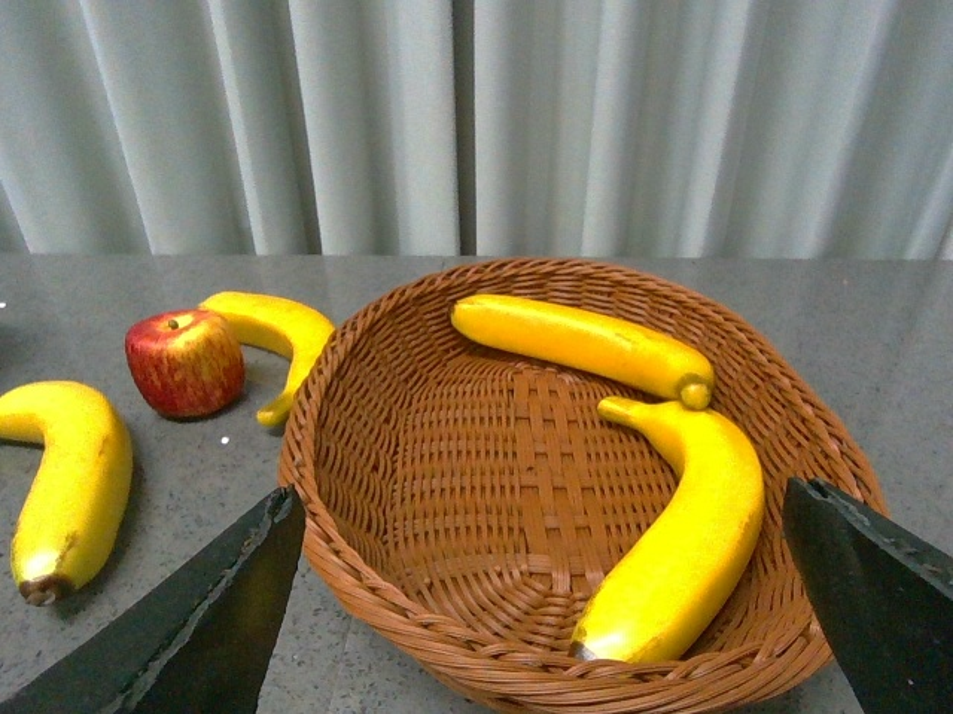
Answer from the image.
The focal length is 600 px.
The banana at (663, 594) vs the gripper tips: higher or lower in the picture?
Lower
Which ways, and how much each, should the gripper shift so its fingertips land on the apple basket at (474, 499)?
Left: 10 mm / down: 146 mm / forward: 157 mm
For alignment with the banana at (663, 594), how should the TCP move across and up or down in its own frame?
Right: 61 mm / down: 114 mm
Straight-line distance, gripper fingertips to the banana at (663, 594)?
147 mm
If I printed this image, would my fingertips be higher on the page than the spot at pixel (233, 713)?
Yes
